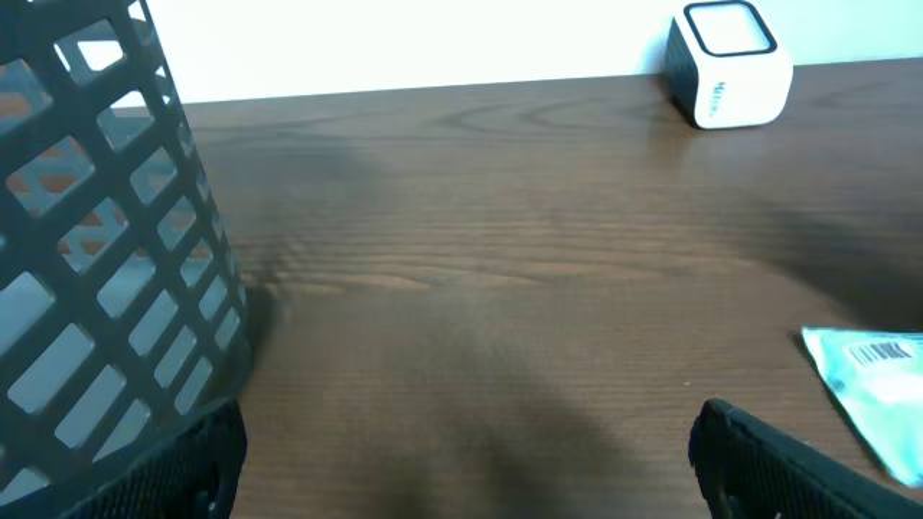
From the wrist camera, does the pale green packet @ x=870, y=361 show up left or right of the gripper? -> Right
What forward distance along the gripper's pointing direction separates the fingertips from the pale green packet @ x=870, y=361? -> About 126 mm
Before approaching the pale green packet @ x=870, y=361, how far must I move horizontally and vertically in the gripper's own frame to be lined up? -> 215 mm right, 84 mm down
